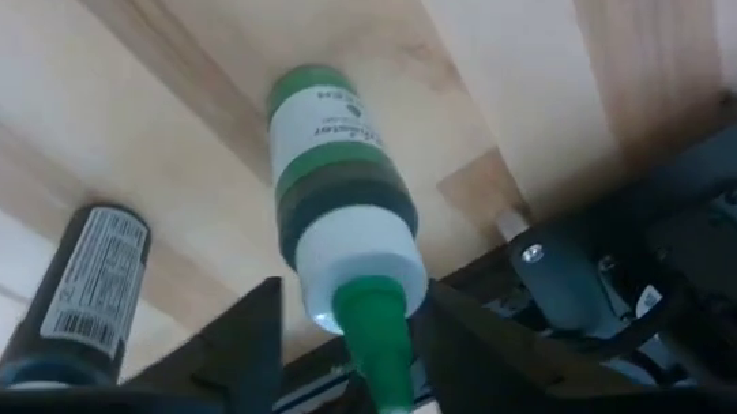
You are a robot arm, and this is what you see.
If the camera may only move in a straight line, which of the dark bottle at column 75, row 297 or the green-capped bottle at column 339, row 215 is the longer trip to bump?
the dark bottle
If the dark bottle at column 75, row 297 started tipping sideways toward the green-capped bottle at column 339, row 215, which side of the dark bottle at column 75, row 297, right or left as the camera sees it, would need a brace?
right
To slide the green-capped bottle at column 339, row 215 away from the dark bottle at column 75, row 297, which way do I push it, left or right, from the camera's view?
right
